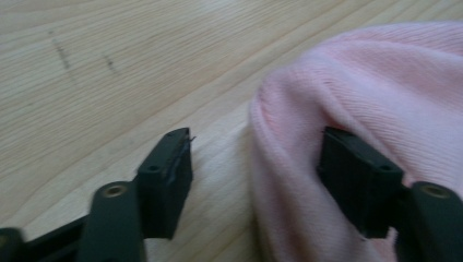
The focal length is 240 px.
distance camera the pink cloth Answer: Approx. 14.1 cm.
